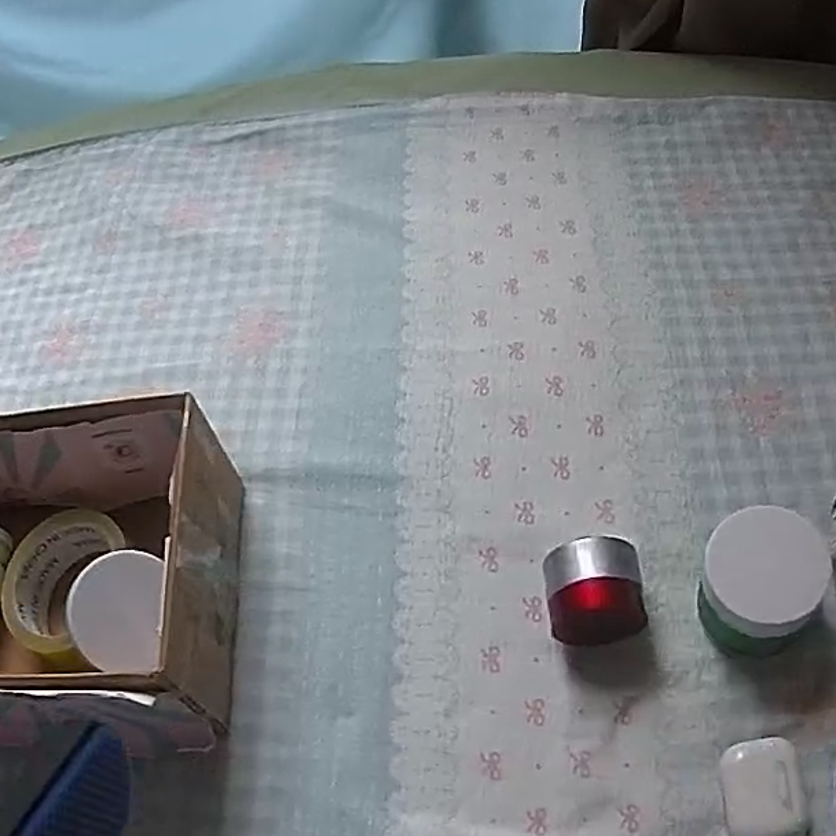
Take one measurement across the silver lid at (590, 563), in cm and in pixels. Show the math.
Real size ≈ 4.9 cm
Edges: (544, 571), (636, 557)
Size in pixels = √((636 − 544)² + (571 − 557)²) = 93 px
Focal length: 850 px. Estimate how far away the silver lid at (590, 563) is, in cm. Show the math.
Depth = focal length × real size ÷ size in pixels = 850 × 4.9 ÷ 93 = 44.8 cm
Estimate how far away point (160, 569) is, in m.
0.42
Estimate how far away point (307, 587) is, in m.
0.49
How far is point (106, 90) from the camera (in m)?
0.97
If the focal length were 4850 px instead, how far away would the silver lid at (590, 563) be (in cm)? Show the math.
Depth = focal length × real size ÷ size in pixels = 4850 × 4.9 ÷ 93 = 255.5 cm
